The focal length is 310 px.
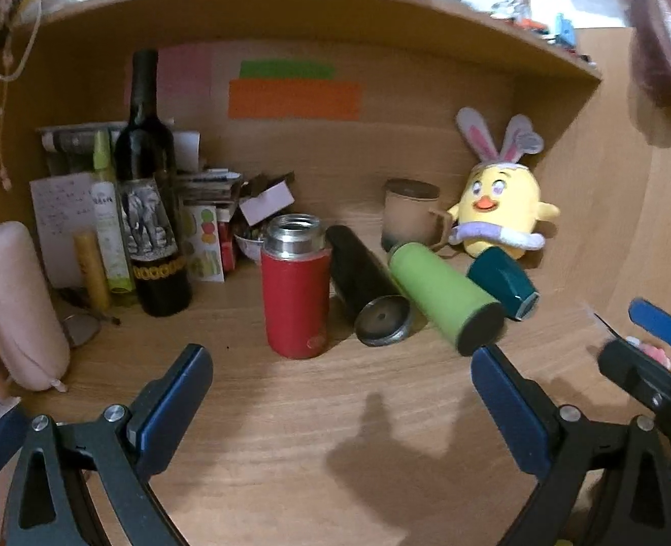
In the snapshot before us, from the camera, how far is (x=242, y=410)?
23.0 centimetres

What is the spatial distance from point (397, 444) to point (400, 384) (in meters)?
0.066

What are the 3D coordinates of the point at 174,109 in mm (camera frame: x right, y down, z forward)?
(-249, -246, 383)

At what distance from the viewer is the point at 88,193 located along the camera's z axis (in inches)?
10.54

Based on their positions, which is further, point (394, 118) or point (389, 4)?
point (394, 118)

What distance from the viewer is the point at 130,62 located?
31.9 centimetres

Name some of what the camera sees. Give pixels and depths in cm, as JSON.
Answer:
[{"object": "black flask", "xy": [368, 285], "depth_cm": 30.8}, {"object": "red cup", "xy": [296, 293], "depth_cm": 25.4}, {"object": "bench", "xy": [323, 463], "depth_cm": 19.2}, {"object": "chick toy", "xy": [500, 209], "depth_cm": 43.2}]

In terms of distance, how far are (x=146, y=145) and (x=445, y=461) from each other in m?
0.381

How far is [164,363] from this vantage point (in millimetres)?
262

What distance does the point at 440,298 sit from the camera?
31.0cm

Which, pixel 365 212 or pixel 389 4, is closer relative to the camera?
pixel 389 4

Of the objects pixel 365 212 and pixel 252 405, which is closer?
pixel 252 405

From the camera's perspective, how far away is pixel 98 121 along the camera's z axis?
345 millimetres

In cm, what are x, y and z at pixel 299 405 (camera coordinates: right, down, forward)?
(-3.0, 10.9, 24.0)

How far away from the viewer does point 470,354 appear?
0.297m

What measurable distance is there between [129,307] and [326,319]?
255mm

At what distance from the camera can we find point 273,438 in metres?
0.209

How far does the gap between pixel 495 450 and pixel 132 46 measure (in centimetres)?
63.9
